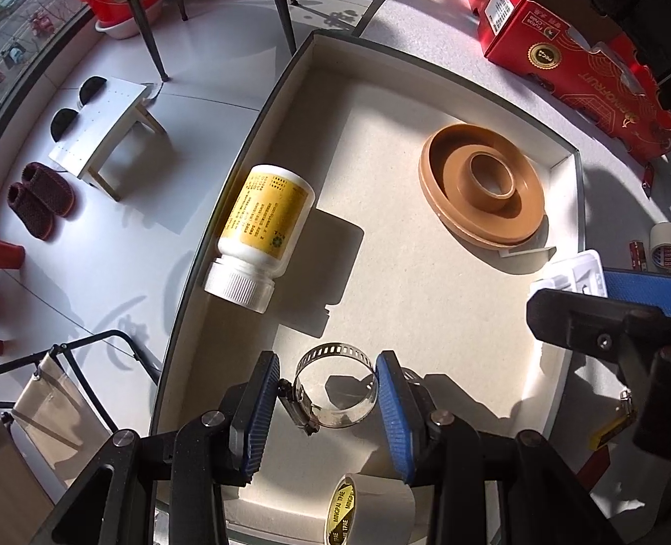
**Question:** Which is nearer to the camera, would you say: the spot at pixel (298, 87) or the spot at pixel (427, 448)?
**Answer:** The spot at pixel (427, 448).

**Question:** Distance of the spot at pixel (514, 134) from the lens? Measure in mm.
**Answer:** About 181 mm.

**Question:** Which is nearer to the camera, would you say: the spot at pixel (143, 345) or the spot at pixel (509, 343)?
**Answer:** The spot at pixel (509, 343).

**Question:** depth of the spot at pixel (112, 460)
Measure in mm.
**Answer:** About 51 mm.

